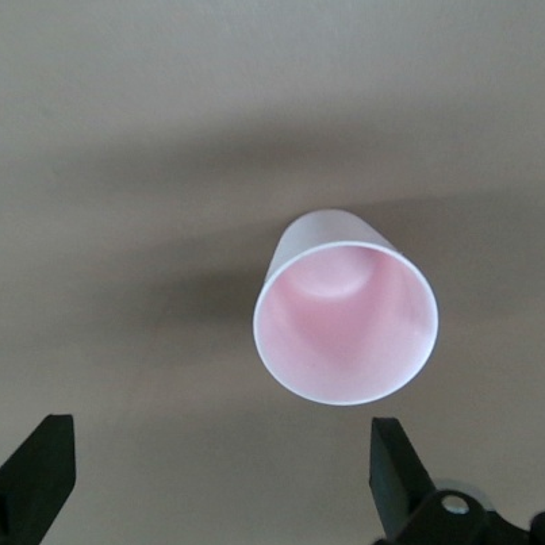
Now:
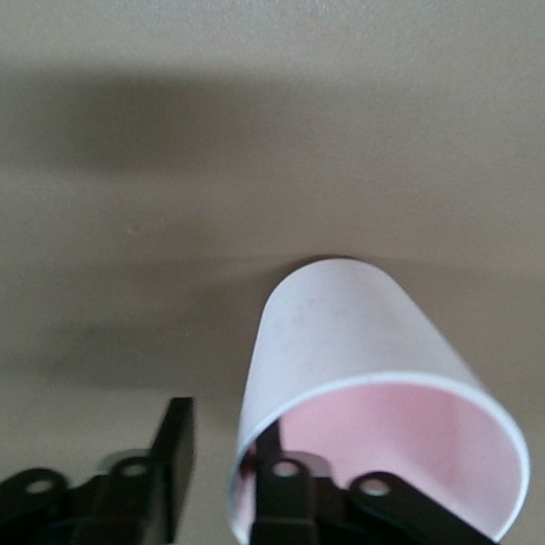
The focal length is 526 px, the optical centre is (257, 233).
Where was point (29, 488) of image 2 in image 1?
on the gripper
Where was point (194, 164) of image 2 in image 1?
[209, 175]
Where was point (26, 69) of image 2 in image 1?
[99, 143]
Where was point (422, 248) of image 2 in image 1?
[378, 196]
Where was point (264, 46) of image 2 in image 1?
[232, 92]
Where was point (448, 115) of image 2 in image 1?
[366, 103]
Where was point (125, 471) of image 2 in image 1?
on the gripper
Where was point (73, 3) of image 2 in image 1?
[116, 98]
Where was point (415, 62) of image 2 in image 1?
[333, 75]
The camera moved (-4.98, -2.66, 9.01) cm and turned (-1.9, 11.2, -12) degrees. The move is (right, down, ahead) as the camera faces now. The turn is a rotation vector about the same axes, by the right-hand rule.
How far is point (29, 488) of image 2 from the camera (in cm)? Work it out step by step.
In image 1: it moves with the camera, so can't triangulate
Depth by eye ≈ 10.7 cm
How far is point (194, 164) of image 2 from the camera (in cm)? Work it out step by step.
In image 1: (209, 175)
Lens distortion: small
Without the rotation = (209, 175) rotated by (1.9, -11.2, 12) degrees = (118, 135)
Shift in x = 118 - 194 = -76 px
Pixels from centre = 118 - 257 = -139 px
Depth = (focal length * move right - pixels from centre * move ahead) / shift = (526 * (-4.98) - (-139) * 9.01) / (-76) = (-2619.48 - (-1252.39)) / (-76) = -1367.09 / (-76) = 18.0 cm
